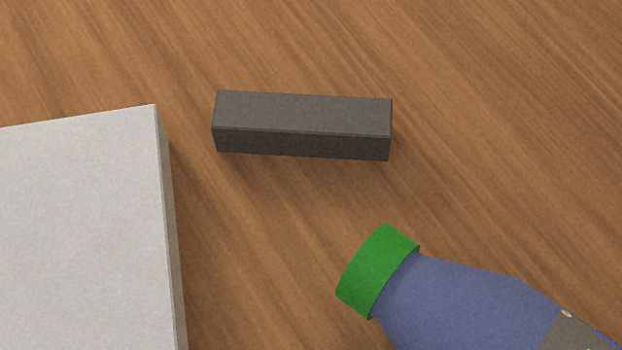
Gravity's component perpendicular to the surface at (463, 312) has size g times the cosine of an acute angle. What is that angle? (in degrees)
Approximately 22 deg
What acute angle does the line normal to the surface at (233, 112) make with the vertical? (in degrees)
Approximately 0 deg
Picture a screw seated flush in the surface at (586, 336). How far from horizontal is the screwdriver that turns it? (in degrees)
Approximately 55 deg
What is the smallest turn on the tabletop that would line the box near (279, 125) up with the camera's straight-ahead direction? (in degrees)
Approximately 84 deg
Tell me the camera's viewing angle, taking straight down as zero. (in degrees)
Approximately 29 deg
